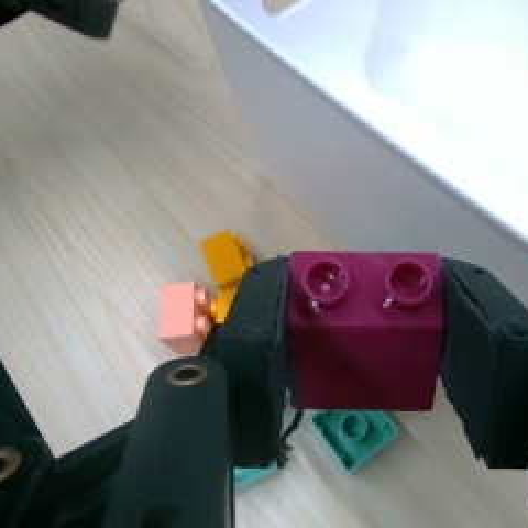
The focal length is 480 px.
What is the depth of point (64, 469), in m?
0.061
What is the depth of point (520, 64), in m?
0.306
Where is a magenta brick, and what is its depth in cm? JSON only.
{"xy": [364, 324], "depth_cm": 9.1}
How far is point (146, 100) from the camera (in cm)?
37.4
